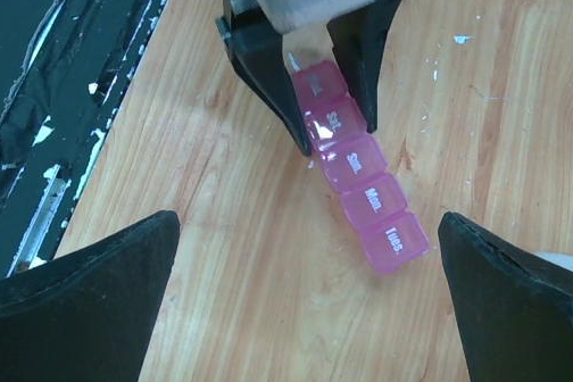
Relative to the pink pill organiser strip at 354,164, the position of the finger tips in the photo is lower.
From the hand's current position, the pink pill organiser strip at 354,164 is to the right.
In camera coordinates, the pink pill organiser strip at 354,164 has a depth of 28.6 cm.
